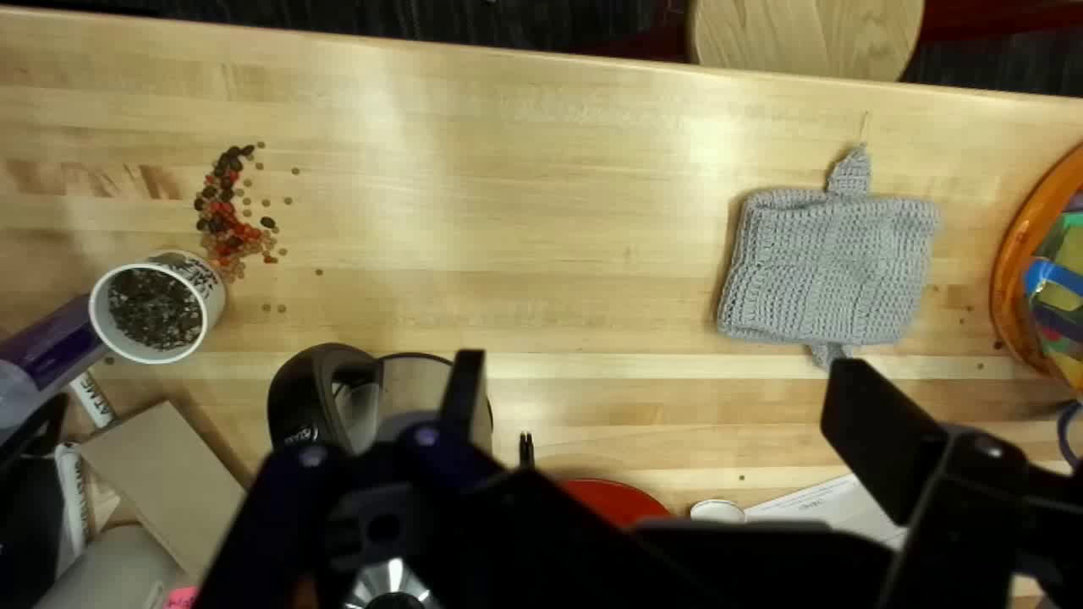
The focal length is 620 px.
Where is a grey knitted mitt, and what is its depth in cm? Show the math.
Location: (830, 266)
Edges: (809, 350), (855, 146)
Apparent size = sqrt((855 - 809)**2 + (350 - 146)**2) = 209 px
True size ~ 19.8 cm
Distance = focal length * true size / apparent size = 620 * 19.8 / 209 = 58.7 cm
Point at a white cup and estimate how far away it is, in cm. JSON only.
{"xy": [209, 288], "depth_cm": 49.9}
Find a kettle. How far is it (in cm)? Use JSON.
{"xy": [415, 381], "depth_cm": 52.8}
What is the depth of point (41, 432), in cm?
54.7
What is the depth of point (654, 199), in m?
0.553
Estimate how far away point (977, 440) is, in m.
0.116
